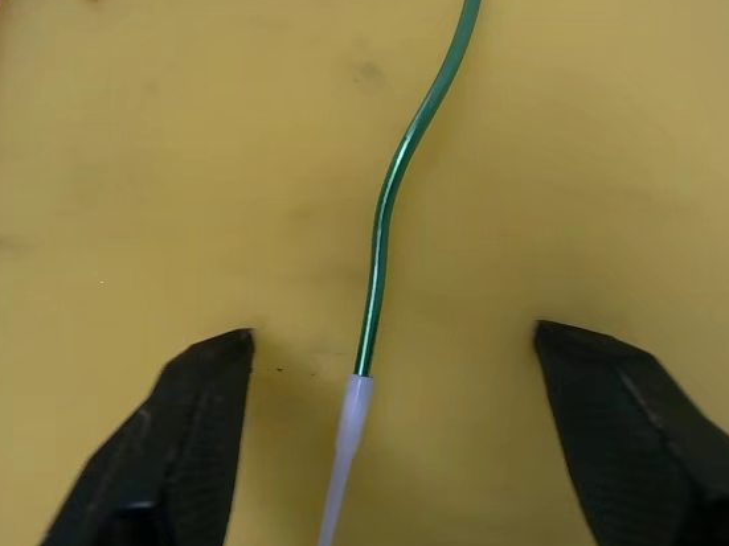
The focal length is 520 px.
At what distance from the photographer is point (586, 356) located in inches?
3.36

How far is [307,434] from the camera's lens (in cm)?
10.4

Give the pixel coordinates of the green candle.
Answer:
(400, 169)

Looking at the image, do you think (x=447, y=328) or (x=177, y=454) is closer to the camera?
(x=177, y=454)

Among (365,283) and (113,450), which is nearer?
(113,450)

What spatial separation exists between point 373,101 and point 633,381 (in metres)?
0.069

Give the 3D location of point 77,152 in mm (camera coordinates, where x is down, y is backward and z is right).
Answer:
(-26, -111, -62)

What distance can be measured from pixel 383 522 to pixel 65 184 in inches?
3.88

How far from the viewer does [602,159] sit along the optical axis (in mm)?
107

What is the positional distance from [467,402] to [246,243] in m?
0.056

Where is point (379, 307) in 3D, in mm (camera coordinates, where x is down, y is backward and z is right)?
(7, -103, 3)

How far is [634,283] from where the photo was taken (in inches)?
4.19

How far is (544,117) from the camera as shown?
0.107m

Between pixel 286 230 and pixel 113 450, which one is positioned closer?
pixel 113 450

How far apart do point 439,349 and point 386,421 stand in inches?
0.72

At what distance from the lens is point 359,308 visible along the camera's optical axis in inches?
4.16

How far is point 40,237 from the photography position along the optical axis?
111 mm

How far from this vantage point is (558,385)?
9.4 centimetres
